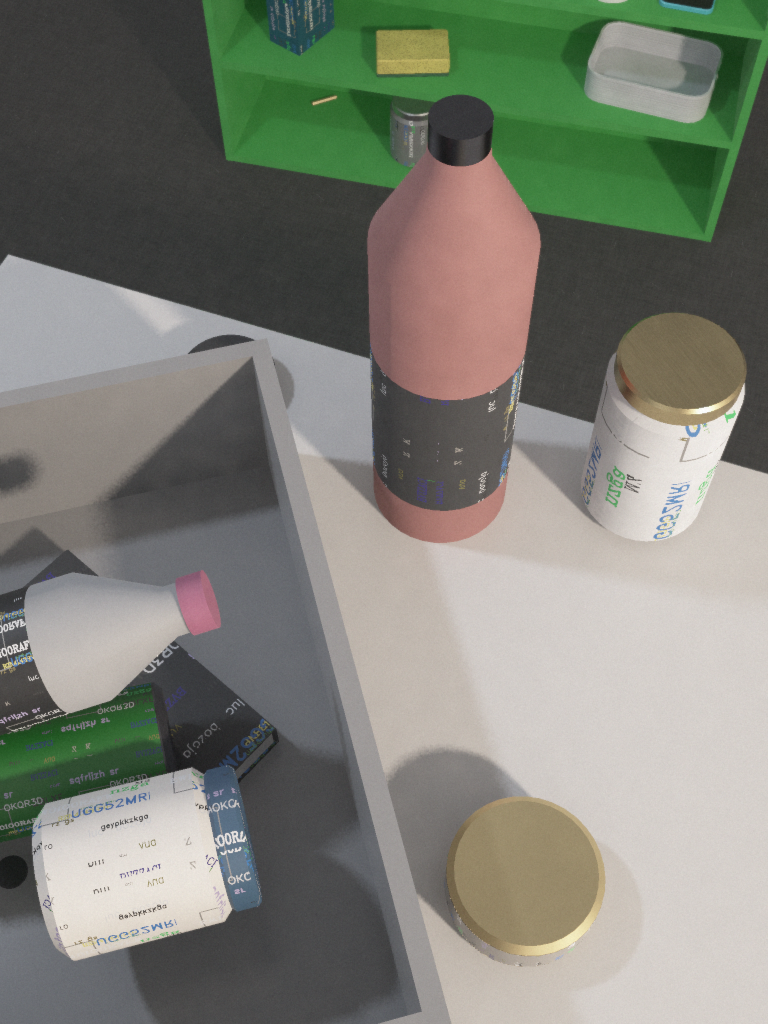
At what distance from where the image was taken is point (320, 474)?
2.749 feet

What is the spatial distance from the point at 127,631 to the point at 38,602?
45mm

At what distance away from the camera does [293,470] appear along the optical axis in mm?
696

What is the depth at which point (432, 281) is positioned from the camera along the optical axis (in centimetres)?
60.7

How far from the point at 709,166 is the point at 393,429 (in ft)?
5.282

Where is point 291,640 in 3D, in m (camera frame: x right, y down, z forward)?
(-0.057, 0.079, 0.770)

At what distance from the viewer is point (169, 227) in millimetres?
2087

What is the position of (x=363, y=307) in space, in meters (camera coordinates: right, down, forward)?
(-0.033, -0.327, 1.993)

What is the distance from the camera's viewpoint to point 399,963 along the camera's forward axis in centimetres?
63.2

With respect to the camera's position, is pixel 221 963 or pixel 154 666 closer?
pixel 221 963

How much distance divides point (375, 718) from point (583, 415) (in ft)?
3.949

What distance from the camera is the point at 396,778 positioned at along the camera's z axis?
0.727 metres

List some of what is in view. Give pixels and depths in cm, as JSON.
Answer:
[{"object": "bottle", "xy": [89, 639], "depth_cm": 59.2}, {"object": "coin", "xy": [12, 871], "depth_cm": 69.5}]

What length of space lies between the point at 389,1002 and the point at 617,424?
1.127 ft

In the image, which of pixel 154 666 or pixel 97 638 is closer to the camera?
pixel 97 638

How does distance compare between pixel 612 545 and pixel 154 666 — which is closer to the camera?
pixel 154 666

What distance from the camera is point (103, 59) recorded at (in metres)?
2.309

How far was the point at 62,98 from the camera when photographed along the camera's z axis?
7.397 feet
